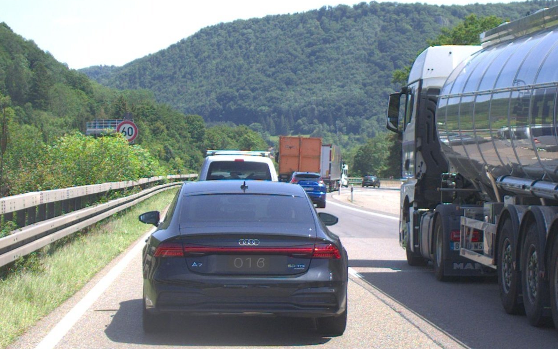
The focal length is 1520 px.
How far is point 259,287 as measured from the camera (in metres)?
12.5

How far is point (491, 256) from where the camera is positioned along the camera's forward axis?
1837 cm

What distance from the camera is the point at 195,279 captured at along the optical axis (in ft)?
42.1

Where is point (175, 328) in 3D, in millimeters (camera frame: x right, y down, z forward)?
(-914, 1355, 13434)

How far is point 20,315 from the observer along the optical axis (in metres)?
14.0

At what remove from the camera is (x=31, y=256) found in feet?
57.7

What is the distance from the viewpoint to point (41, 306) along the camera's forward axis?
1516cm

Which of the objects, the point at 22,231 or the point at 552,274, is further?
the point at 22,231

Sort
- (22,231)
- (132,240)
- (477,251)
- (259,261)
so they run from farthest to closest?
1. (132,240)
2. (477,251)
3. (22,231)
4. (259,261)

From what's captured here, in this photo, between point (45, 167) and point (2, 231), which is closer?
point (2, 231)

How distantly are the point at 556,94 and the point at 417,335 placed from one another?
302 cm

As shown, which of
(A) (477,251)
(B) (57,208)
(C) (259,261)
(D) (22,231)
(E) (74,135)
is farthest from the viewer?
(E) (74,135)

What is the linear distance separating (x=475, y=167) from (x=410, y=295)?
4565 mm

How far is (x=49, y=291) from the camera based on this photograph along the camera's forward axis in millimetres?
16466

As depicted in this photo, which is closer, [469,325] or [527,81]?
[469,325]

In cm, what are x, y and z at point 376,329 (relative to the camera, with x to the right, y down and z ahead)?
(93, 146, 1452)

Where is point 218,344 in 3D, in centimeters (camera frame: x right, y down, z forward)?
(-52, 145, 1308)

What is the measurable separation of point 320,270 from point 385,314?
314 centimetres

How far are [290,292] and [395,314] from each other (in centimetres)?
338

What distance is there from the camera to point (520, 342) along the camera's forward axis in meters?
13.6

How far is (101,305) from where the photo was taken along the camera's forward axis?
16.4 metres

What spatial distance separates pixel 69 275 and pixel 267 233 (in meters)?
6.22

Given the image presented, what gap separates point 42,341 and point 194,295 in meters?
1.38
